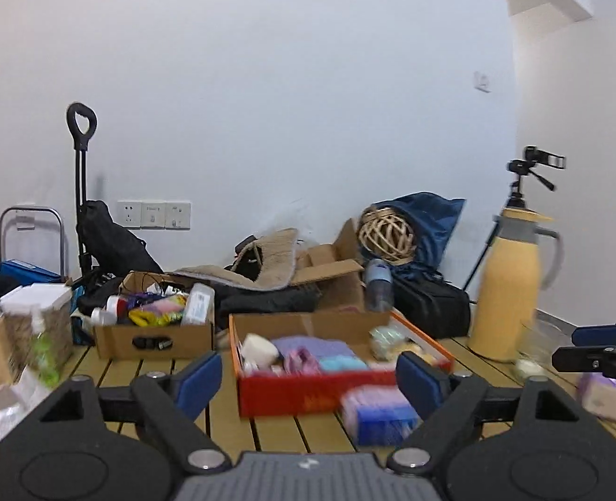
Input: Which is more close to camera, the spot at column 178, row 190 or the wooden slatted table at column 264, row 431?
A: the spot at column 178, row 190
B: the wooden slatted table at column 264, row 431
Output: B
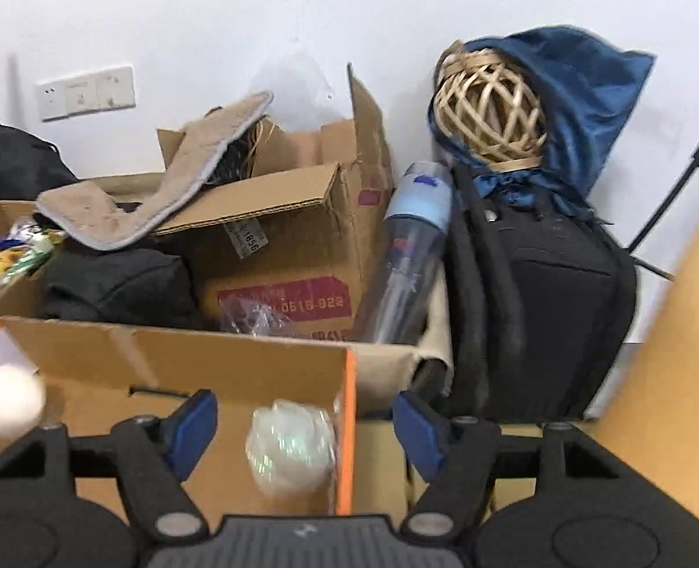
Input: Which is more close to camera, the white round sponge at column 12, row 401 or the wicker ball at column 491, row 112?
A: the wicker ball
B: the white round sponge
Output: B
